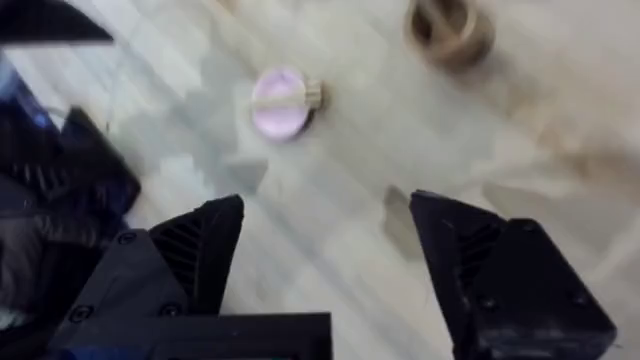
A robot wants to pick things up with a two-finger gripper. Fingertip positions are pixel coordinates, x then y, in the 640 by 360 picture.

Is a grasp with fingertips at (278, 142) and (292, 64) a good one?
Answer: Yes

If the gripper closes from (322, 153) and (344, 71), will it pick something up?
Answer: No

